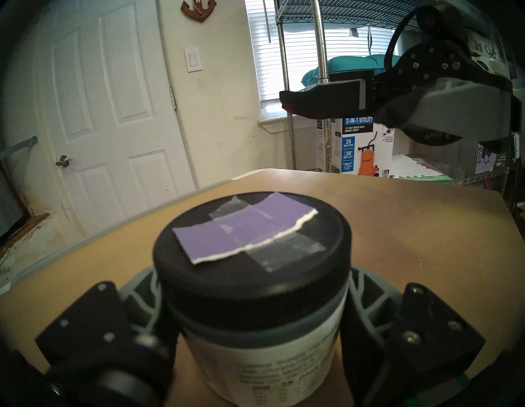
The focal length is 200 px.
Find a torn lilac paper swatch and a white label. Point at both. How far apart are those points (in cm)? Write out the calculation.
Torn lilac paper swatch: pixel (256, 225), depth ≈ 7.3 cm
White label: pixel (279, 375), depth ≈ 6.0 cm
Gap in the image plane ≈ 5.1 cm
Depth gap = 7.3 - 6.0 = 1.3 cm
Straight-line distance = sqrt(gap in the image plane^2 + depth gap^2) = sqrt(5.1^2 + 1.3^2) = 5.3 cm
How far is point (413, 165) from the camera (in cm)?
78.1
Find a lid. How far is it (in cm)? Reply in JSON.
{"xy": [230, 293], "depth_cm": 4.7}
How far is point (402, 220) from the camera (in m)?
0.211
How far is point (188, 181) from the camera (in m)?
1.112
